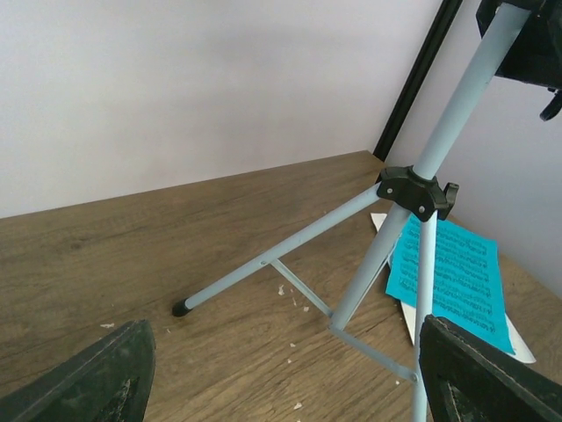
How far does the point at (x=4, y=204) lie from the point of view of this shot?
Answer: About 49 centimetres.
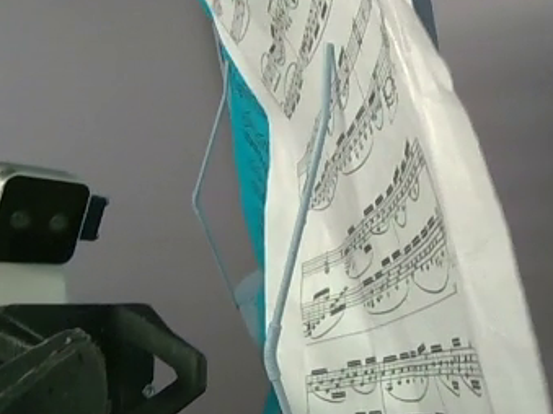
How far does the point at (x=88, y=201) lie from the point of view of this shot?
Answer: About 33 centimetres.
